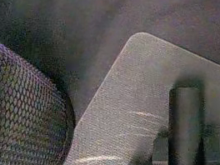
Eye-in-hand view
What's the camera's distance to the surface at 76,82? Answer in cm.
21.0
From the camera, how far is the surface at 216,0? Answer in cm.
20.8
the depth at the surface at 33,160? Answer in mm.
169
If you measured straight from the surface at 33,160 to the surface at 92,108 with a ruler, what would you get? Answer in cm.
4.7
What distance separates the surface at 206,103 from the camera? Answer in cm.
18.9
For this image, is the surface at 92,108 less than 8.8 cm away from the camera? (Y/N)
N
